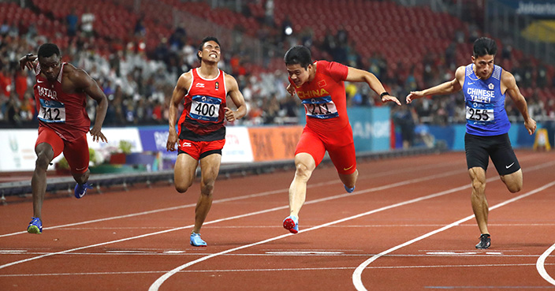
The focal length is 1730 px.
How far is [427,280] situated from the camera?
14.5 meters

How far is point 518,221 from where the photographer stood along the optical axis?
2497 centimetres

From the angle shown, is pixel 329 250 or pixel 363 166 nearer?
pixel 329 250

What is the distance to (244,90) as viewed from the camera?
5903 centimetres

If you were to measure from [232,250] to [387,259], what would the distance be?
2354 mm

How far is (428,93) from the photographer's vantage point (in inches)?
773

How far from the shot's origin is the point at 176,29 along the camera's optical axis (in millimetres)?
61281

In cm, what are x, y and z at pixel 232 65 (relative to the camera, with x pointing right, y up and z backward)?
(-164, 290, -6253)

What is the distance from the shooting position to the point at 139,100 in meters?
49.8

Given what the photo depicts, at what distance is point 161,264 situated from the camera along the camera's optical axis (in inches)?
651

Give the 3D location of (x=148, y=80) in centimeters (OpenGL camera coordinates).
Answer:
(-393, 197, -5272)

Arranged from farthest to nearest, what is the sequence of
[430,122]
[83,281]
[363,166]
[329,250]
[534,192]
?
[430,122]
[363,166]
[534,192]
[329,250]
[83,281]

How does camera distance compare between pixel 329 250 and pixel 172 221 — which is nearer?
pixel 329 250

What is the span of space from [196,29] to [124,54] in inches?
448

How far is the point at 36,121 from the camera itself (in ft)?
137

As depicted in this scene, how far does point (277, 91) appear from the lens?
64.9 meters

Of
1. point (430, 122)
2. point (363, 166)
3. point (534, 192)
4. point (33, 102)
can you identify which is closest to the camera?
point (534, 192)

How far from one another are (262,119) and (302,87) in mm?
38009

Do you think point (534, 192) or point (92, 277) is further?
point (534, 192)

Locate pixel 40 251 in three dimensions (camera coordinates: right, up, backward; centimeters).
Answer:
(-254, -114, -1858)

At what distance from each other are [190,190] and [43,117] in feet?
56.7

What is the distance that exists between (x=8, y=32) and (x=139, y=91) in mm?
5847

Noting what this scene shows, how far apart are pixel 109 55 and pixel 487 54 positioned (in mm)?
35012
